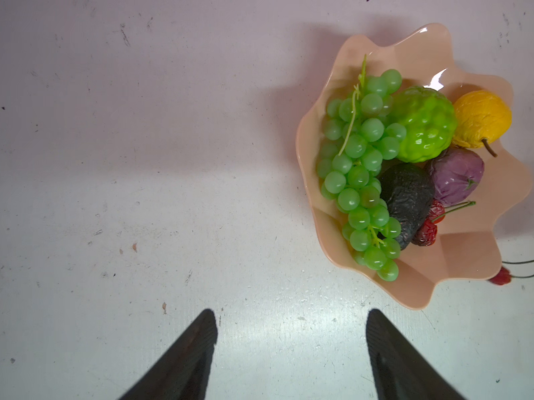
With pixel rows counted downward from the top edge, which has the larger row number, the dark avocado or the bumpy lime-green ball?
the dark avocado
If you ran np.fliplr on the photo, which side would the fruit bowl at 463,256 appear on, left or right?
left
